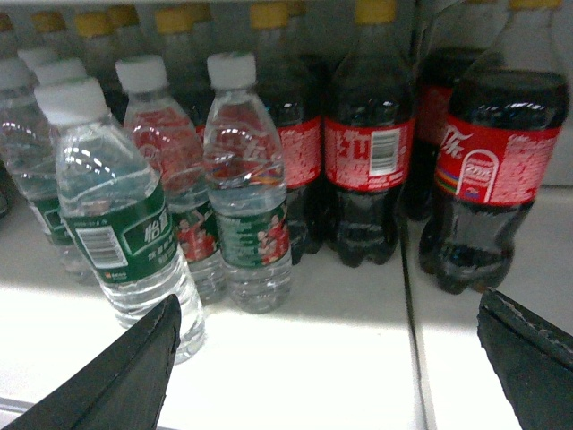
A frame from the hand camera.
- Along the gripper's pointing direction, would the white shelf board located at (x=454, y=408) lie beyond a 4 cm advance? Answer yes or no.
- Yes.
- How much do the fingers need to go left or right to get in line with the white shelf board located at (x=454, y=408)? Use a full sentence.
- To be in line with the white shelf board located at (x=454, y=408), the fingertips should slide 4.0 in to the right.
